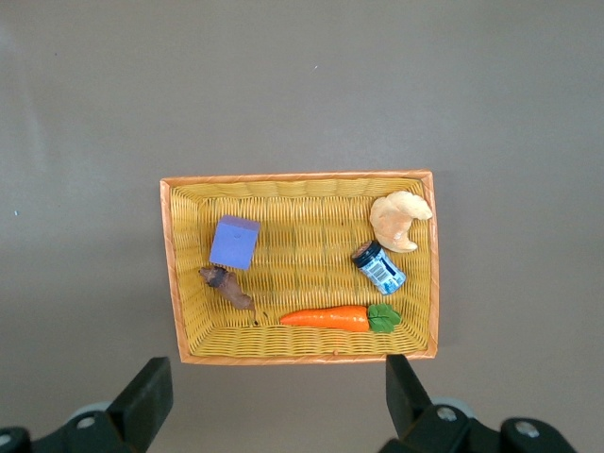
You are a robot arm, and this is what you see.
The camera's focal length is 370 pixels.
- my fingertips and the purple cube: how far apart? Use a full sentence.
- The distance from the fingertips to the purple cube is 37.7 cm.
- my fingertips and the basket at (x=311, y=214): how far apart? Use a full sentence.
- The distance from the fingertips to the basket is 43.0 cm.
